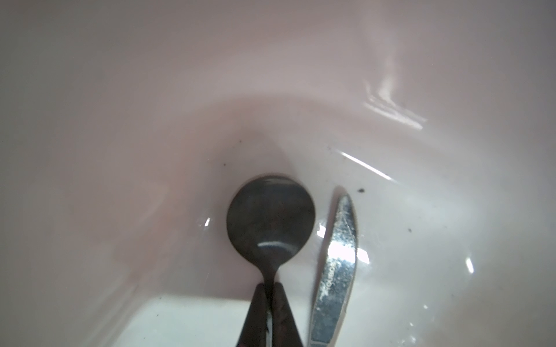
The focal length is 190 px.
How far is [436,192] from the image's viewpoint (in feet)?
0.27

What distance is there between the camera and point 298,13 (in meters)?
0.06

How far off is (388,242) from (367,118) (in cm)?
5.5

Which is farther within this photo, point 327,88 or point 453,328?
point 453,328

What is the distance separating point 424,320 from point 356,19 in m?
0.14

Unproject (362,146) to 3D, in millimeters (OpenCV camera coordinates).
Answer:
(35, -12, 74)

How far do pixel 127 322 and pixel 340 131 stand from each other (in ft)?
0.44

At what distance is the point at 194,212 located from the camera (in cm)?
8.3

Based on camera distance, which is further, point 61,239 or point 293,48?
point 61,239

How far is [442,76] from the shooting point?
0.220ft

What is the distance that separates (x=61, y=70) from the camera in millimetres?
66

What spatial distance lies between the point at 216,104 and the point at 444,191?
9.8 centimetres

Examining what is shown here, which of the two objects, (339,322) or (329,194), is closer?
(329,194)

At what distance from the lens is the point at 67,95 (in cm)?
6.9

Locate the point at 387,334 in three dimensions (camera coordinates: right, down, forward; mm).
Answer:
(65, 79, 107)

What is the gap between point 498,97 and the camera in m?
0.07

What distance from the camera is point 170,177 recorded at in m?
0.08

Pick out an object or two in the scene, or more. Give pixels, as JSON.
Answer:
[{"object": "slim silver metal spoon", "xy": [271, 219]}]
